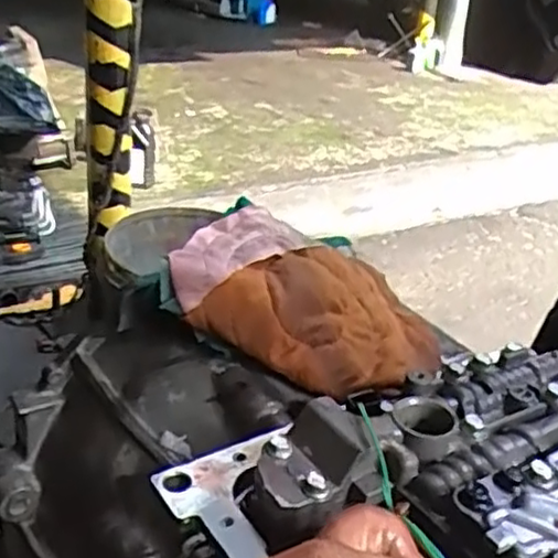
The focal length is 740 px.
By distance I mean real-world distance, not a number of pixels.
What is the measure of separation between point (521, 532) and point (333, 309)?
0.182 metres

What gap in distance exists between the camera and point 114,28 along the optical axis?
4.294 feet

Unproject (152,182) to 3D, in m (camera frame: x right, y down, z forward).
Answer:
(-0.425, -0.326, 2.485)

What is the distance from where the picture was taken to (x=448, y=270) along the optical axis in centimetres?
206.5

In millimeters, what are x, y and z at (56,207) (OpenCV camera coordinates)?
(-619, -199, 2065)

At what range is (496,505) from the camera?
1.002ft

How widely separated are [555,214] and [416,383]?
2282 mm

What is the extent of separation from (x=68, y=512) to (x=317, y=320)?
10.17 inches

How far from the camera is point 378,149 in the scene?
2925mm

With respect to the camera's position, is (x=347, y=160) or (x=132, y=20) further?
(x=347, y=160)

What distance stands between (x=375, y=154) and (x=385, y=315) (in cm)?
246.7

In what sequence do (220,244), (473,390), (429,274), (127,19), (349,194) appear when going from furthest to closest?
(349,194) → (429,274) → (127,19) → (220,244) → (473,390)

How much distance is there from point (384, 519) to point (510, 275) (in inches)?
74.16

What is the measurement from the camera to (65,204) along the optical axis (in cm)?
208.9

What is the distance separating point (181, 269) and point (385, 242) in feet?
6.041

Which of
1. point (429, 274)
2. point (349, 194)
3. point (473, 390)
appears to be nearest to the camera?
point (473, 390)

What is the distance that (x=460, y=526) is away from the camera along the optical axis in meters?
0.312

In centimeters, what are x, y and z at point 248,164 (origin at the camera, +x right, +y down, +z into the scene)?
(-11.2, -42.3, 272.0)

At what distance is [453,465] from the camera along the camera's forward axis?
1.114 feet

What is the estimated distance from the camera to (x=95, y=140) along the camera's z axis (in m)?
1.455

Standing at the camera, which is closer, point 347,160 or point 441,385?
point 441,385

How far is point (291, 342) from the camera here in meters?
0.421

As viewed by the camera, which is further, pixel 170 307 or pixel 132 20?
pixel 132 20
